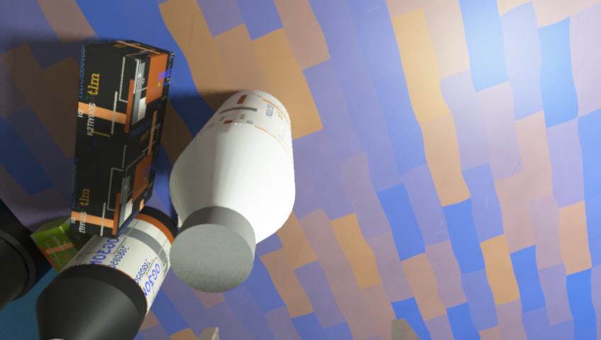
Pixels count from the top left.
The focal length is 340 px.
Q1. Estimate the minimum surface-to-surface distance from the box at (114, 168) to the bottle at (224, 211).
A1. 4.1 cm

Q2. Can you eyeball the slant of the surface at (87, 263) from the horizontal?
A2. 89 degrees

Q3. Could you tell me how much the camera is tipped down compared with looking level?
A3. 68 degrees

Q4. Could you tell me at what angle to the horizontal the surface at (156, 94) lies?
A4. 90 degrees

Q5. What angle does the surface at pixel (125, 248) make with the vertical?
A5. 0 degrees

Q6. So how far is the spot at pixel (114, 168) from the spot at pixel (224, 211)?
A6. 13.6 cm

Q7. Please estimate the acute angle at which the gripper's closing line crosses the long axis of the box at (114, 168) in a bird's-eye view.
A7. 71 degrees

